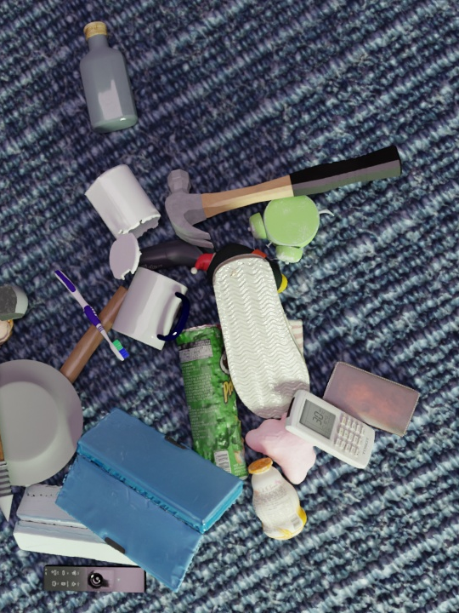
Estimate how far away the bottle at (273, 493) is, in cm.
107.7
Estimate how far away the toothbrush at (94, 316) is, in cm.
113.9
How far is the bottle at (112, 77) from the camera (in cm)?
118.2
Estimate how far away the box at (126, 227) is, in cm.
112.8
